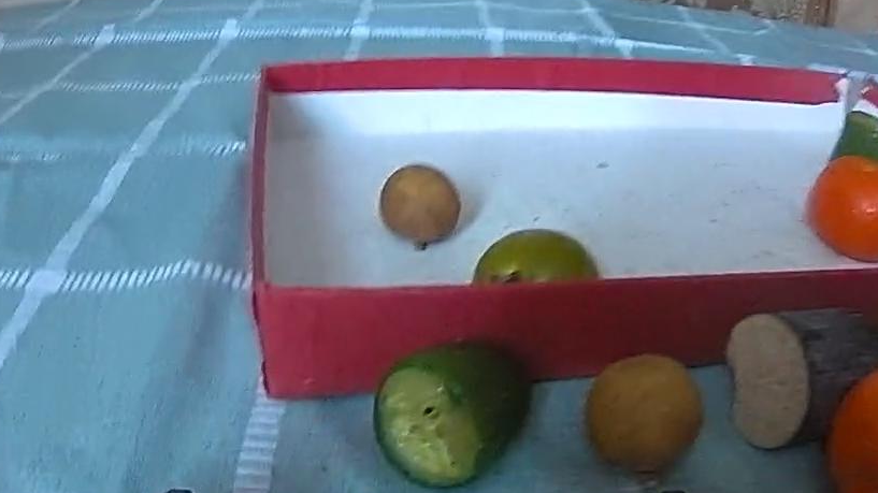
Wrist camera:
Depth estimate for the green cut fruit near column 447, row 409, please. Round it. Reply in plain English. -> Its depth is about 17 cm.
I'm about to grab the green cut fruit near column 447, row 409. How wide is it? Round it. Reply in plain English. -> Somewhere near 4 cm.
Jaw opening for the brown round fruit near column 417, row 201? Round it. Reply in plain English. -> 3 cm or so.
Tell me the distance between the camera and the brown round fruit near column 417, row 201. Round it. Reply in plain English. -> The depth is 26 cm.
